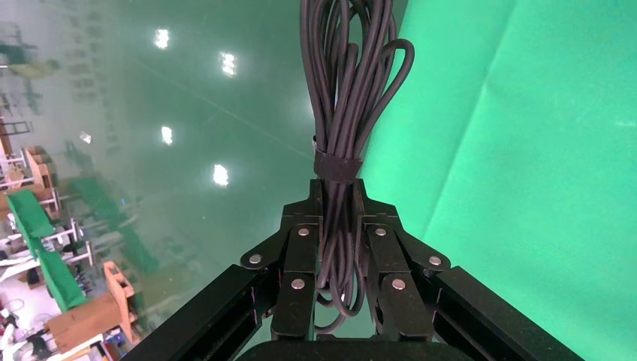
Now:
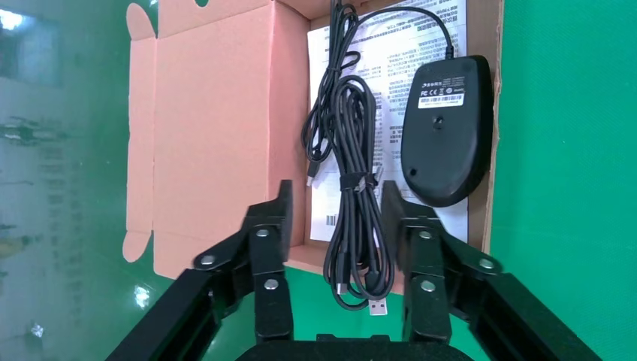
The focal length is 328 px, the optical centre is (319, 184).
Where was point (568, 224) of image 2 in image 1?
out of view
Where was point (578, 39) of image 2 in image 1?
out of view
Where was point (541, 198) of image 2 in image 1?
out of view
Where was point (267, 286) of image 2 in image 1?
on the gripper
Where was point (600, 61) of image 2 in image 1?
out of view
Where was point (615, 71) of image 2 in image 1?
out of view
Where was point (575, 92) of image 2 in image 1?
out of view
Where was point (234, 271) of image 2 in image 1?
on the gripper
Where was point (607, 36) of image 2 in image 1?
out of view
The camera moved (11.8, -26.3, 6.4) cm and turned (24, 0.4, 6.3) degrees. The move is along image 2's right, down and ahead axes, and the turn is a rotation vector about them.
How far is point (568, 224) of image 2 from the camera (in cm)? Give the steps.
In image 1: out of view, so can't triangulate
Depth by eye ≈ 20.8 cm
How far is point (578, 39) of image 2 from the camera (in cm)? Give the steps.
In image 1: out of view, so can't triangulate
Depth by eye ≈ 19.9 cm
